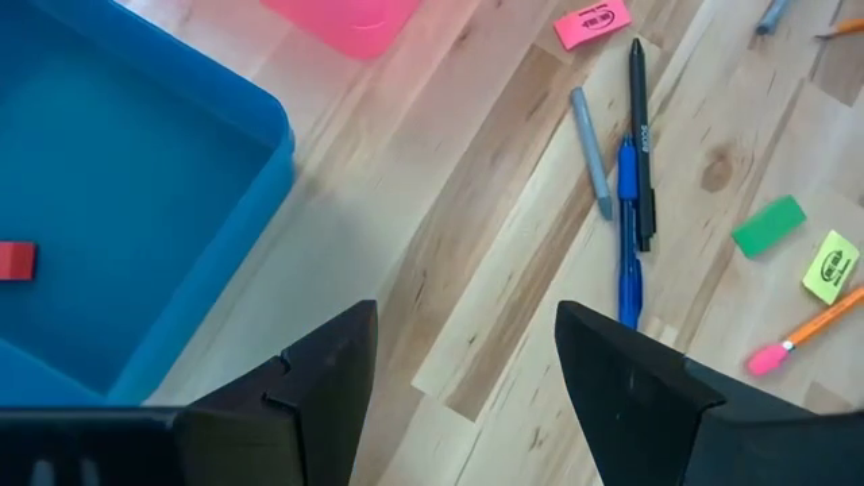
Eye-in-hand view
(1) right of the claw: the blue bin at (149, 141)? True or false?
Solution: False
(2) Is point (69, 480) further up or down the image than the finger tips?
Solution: Point (69, 480) is further down in the image.
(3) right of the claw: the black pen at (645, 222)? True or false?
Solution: True
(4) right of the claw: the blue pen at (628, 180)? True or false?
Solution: True
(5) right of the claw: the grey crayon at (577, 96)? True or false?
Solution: True
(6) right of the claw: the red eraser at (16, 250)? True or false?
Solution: False
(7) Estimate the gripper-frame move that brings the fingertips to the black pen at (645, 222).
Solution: The TCP reaches the black pen at (645, 222) after a tool-frame translation of 12.3 centimeters right, 2.4 centimeters down and 16.9 centimeters forward.
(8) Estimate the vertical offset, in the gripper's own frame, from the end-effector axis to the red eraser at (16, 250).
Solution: The up/down offset of the red eraser at (16, 250) from the tool axis, in the end effector's frame, is 2.6 centimeters down.
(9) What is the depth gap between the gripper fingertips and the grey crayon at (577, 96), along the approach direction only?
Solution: The grey crayon at (577, 96) lies ahead of the gripper tips, along the gripper axis, by 20.3 centimeters.
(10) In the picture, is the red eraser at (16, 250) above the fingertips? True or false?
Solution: True.
